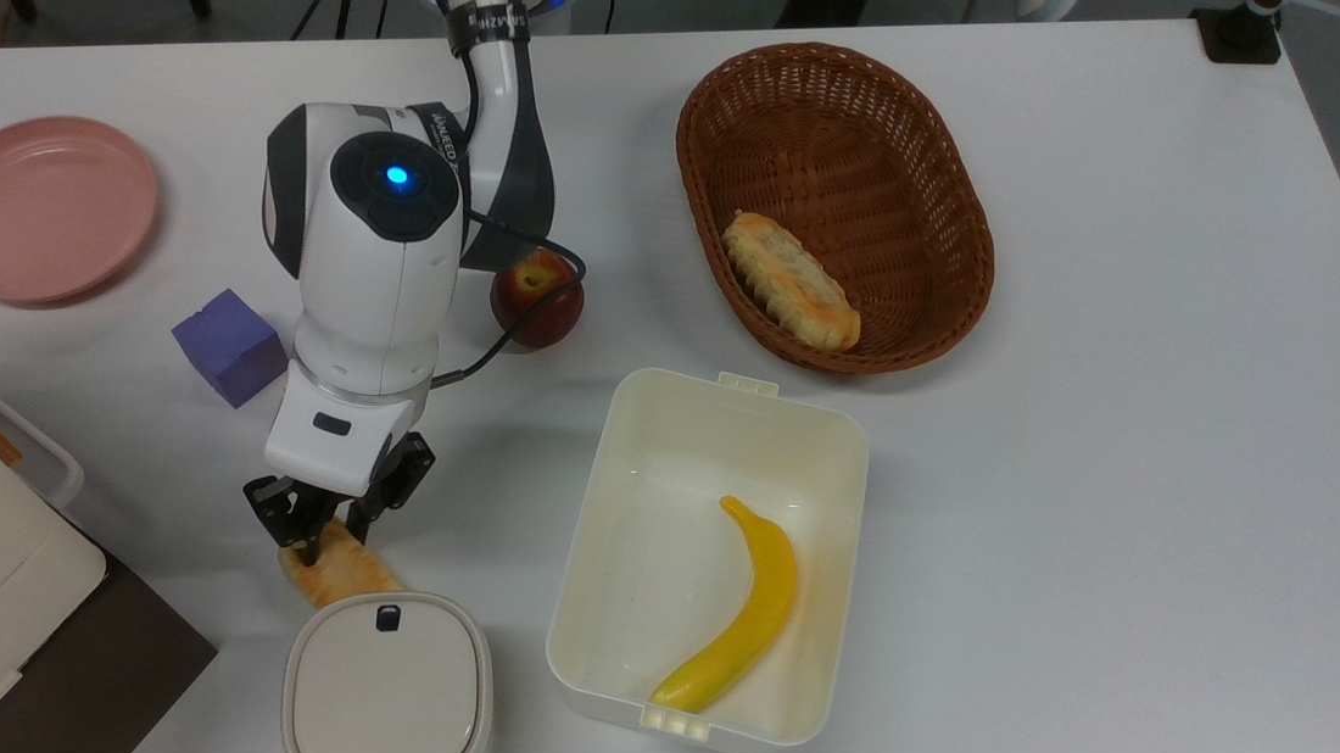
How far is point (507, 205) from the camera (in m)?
0.67
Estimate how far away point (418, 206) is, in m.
0.57
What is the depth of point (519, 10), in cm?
67.6
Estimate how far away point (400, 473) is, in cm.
81.0
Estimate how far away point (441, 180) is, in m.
0.59
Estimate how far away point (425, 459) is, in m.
0.79
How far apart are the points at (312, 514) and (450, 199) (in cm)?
29.0
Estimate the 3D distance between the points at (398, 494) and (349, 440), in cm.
17.5
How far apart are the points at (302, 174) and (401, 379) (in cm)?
12.9
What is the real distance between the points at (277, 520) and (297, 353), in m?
0.15
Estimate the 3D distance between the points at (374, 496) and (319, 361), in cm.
17.3
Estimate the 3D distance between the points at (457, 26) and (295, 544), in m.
0.38
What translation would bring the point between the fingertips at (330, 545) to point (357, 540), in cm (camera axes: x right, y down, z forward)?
2.0, -0.3, 0.3
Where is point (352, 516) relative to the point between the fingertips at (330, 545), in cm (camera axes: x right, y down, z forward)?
1.7, -2.3, -0.2
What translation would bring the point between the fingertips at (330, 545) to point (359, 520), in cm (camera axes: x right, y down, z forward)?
2.5, -2.0, -1.3
